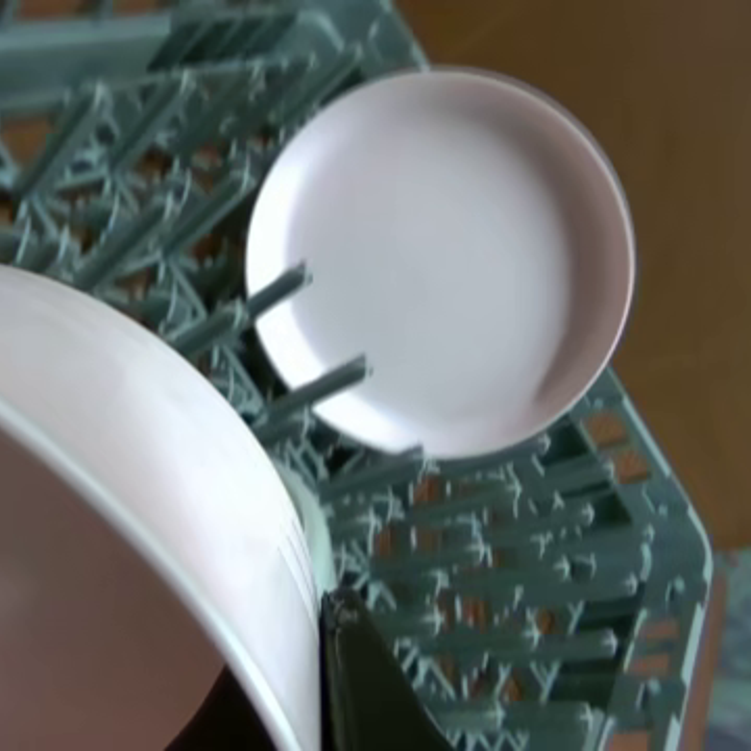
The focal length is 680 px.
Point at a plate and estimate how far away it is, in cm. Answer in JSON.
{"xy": [445, 207], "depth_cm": 34.0}
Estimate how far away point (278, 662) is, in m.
0.068
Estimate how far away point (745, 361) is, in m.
0.634
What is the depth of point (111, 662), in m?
0.117
